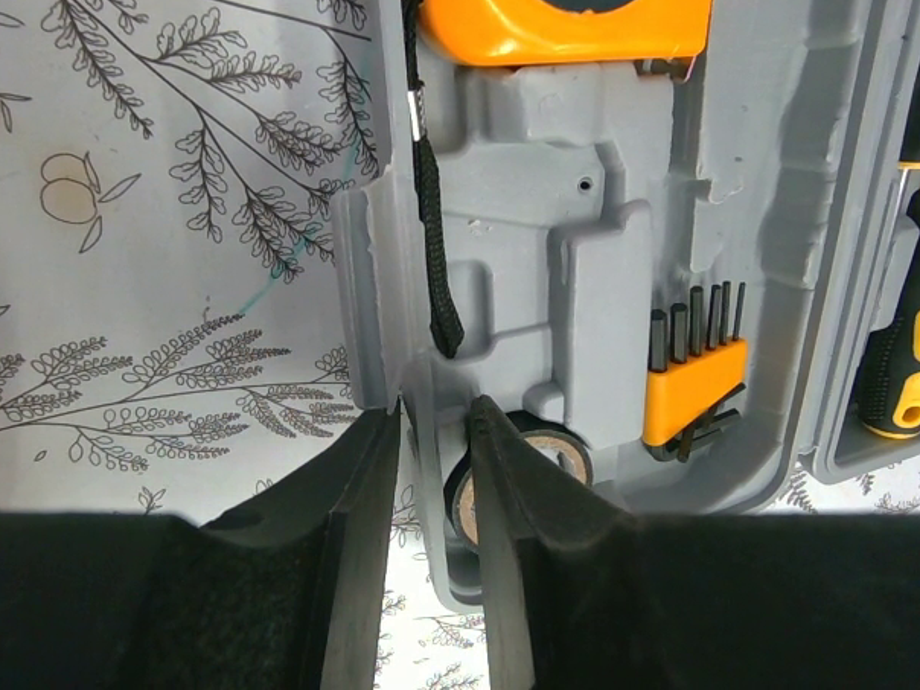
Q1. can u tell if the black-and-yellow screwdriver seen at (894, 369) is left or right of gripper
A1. right

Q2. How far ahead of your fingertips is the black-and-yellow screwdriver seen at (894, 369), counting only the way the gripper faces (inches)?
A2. 1.2

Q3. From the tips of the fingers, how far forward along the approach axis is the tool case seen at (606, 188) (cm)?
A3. 3.1

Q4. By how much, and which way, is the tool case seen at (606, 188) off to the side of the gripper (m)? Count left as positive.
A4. -0.041

